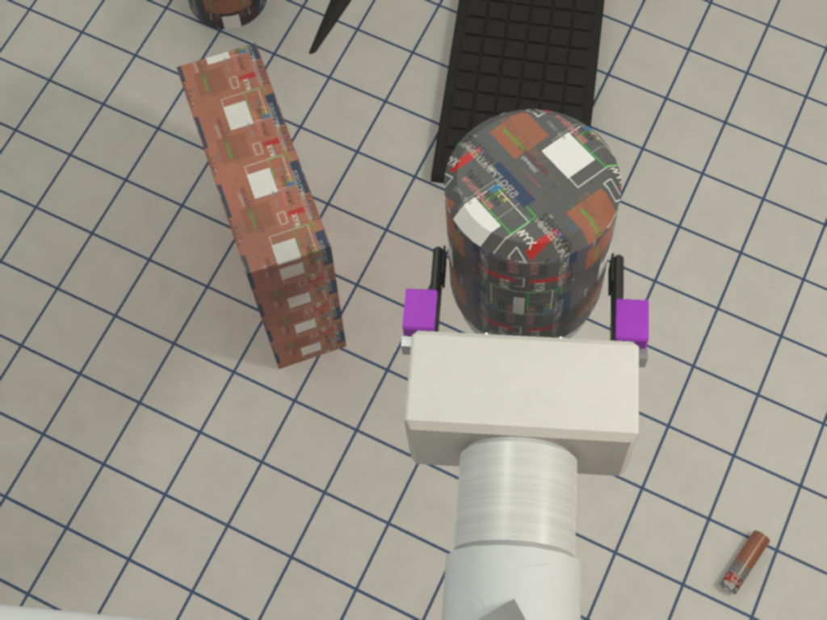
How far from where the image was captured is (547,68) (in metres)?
1.033

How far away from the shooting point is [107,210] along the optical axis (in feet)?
3.290

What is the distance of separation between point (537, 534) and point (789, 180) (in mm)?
620

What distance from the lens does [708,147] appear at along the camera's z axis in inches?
40.40

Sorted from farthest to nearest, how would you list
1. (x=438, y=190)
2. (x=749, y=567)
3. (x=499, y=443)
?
1. (x=438, y=190)
2. (x=749, y=567)
3. (x=499, y=443)

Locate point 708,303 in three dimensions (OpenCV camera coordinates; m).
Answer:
(0.244, -0.005, 0.976)

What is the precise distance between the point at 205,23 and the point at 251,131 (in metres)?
0.302

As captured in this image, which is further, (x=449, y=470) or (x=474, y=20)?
(x=474, y=20)

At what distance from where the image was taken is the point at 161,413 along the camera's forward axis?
941 millimetres

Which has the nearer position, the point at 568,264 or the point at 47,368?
the point at 568,264

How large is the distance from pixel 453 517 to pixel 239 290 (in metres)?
0.257

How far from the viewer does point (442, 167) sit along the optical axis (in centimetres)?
100.3

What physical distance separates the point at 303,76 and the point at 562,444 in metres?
0.613

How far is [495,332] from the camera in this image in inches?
23.56

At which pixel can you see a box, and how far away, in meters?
(266,203), 0.780 meters

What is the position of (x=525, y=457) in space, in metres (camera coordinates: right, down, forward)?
(0.048, 0.064, 0.510)

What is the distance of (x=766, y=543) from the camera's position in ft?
2.938

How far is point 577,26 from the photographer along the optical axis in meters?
1.048
